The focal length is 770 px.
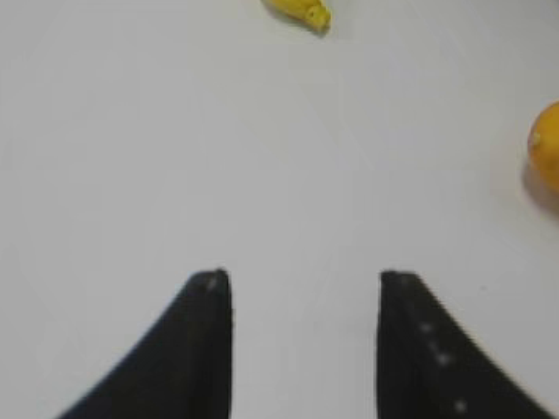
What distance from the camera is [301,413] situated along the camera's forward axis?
0.33m

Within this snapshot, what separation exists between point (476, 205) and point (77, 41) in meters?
0.24

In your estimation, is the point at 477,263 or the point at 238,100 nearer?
the point at 477,263

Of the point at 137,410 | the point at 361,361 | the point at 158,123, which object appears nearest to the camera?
the point at 137,410

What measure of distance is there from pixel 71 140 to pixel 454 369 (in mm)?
338

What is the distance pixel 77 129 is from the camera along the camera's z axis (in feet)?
1.32

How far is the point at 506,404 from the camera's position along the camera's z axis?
84 millimetres

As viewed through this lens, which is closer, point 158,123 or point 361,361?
point 361,361

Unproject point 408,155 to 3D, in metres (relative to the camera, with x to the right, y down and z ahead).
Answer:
(0.066, -0.028, 0.392)

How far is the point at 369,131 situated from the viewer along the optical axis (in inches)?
15.77

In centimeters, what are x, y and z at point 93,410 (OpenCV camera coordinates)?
(-1.9, 2.0, 8.2)

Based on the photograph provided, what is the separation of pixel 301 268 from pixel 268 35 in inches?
5.89

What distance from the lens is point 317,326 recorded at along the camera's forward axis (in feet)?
1.13

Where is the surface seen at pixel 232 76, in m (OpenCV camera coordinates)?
(-0.026, -0.073, 0.422)

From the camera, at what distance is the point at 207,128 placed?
0.40 m

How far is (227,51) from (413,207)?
0.14 meters

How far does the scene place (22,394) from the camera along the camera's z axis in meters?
0.33

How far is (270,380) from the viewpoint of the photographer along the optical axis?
33.3 centimetres

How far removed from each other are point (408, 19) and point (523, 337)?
0.20 m

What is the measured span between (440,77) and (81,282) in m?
0.21

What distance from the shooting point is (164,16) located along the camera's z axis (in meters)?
0.45

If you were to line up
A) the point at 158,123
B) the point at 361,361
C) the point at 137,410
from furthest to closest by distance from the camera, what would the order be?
the point at 158,123
the point at 361,361
the point at 137,410

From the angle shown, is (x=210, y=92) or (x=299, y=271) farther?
(x=210, y=92)
